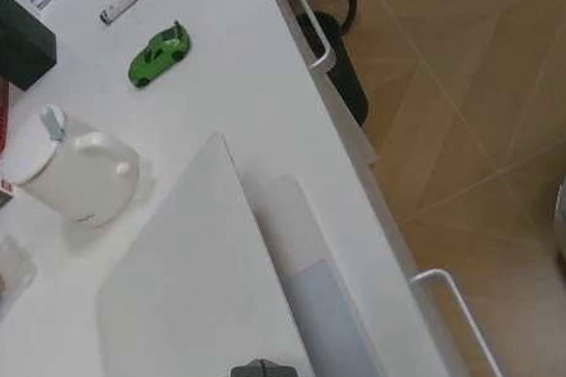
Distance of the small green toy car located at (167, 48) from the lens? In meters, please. roughly 0.520 meters
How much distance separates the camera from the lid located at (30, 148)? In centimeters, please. roughly 44.2 centimeters
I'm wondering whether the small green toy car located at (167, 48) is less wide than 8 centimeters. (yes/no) yes
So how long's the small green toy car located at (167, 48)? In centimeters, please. roughly 8.3 centimeters
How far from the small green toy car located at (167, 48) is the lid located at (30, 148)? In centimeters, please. roughly 18.5 centimeters
